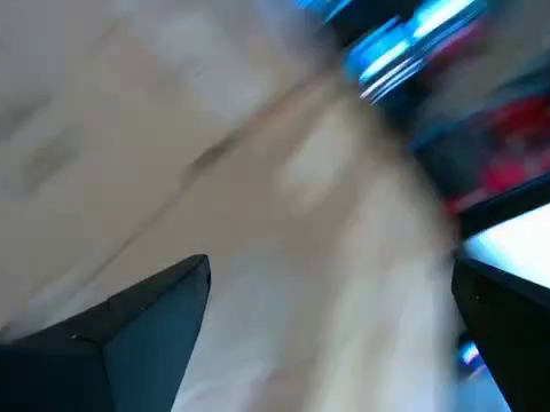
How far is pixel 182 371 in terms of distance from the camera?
0.093 meters

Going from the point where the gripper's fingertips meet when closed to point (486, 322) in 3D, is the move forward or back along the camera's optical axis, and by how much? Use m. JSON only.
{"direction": "back", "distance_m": 0.027}

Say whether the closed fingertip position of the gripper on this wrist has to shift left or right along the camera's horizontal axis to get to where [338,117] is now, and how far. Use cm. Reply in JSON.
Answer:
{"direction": "right", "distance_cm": 5.1}

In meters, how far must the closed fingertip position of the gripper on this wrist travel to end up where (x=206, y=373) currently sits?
0.101

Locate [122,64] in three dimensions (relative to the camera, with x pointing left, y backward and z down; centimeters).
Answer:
(8.2, -20.2, -7.6)

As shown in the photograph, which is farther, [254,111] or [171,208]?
[254,111]

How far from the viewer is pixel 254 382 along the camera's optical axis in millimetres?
192

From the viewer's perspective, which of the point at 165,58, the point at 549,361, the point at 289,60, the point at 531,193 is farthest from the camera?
the point at 531,193

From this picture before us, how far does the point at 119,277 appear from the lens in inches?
6.42

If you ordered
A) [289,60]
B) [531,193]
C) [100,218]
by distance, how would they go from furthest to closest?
[531,193] > [289,60] > [100,218]

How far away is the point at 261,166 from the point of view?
25.9 cm

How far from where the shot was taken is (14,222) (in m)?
0.140

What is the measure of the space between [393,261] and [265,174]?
170 mm

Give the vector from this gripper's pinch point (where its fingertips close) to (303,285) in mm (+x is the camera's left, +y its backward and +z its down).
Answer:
(-5, -137, 33)

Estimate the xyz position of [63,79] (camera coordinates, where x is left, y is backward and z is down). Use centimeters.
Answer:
(9.8, -17.5, -5.9)

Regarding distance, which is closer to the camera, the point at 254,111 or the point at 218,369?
the point at 218,369

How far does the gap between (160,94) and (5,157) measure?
9.1cm

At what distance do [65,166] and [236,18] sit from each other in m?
0.205

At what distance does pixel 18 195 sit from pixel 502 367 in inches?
6.56

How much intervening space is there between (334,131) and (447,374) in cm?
26.2

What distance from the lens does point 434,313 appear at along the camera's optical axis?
380mm

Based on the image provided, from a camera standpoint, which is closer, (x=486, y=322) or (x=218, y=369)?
(x=486, y=322)

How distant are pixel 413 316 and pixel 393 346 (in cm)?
5.3

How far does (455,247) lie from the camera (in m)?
0.500

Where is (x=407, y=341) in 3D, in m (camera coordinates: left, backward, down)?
(-0.116, -0.318, 0.119)

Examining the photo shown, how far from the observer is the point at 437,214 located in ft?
1.609

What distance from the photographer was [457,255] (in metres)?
0.495
